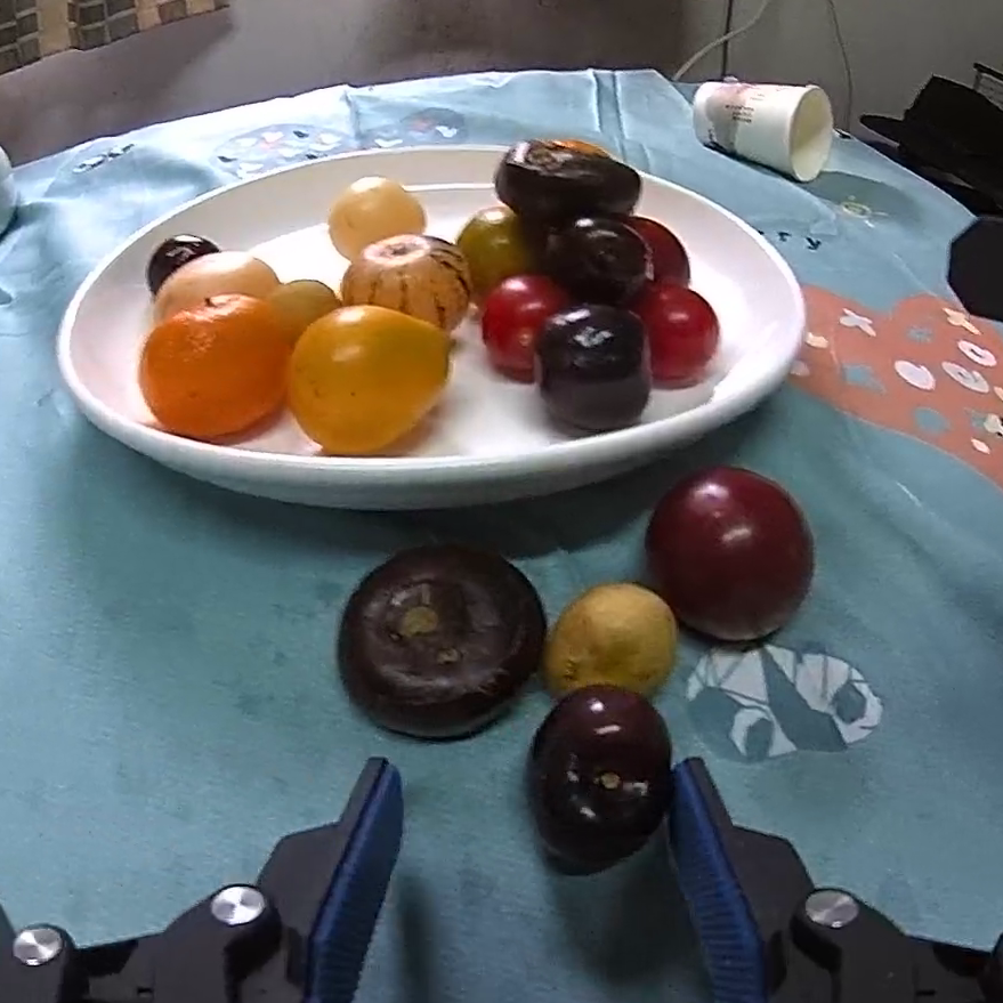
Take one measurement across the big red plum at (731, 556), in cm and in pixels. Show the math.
Actual size ≈ 4.0 cm
Edge pixels: (678, 484), (784, 626)
Size in pixels = √((784 - 678)² + (626 - 484)²) = 177 px
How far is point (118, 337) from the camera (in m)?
0.201
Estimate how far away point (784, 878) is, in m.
0.084
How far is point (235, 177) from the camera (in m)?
0.328
